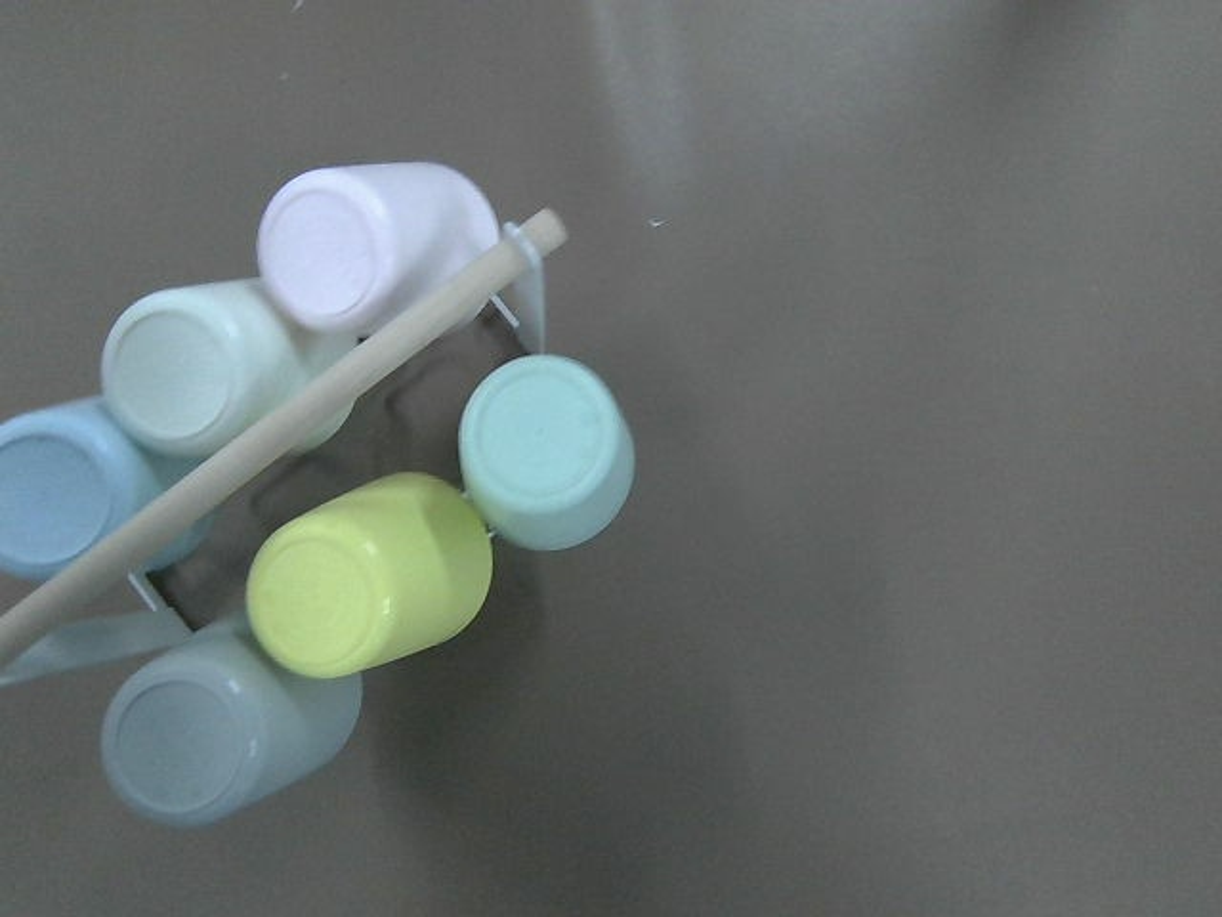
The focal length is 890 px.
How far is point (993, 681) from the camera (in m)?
0.478
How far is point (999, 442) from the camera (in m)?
0.493
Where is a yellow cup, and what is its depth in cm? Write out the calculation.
Pixel: (367, 572)
Endpoints: (338, 499), (401, 657)
Span in the image = √((401 - 338)² + (657 - 499)²) = 170 px
True span ≈ 6.2 cm
Depth = focal length · true span / span in the image = 890 · 6.2 / 170 = 32.5 cm
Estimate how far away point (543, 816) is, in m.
0.453
